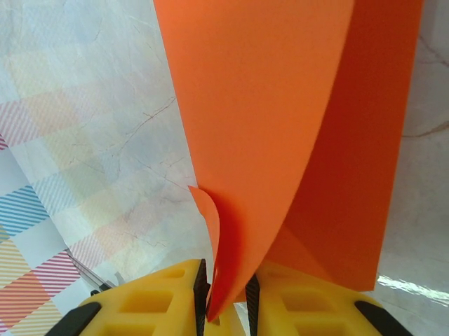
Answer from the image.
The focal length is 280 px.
I'm trying to aim at the paper @ x=262, y=80 — tell me the sideways and up/down shift. Answer in cm. Tell me briefly.
Translate 1.2 cm to the right and 5.9 cm up.

Determine the axial distance between the fingertips and the paper @ x=262, y=80. Answer in cm. Tell me briefly.
2.5 cm in the pointing direction.

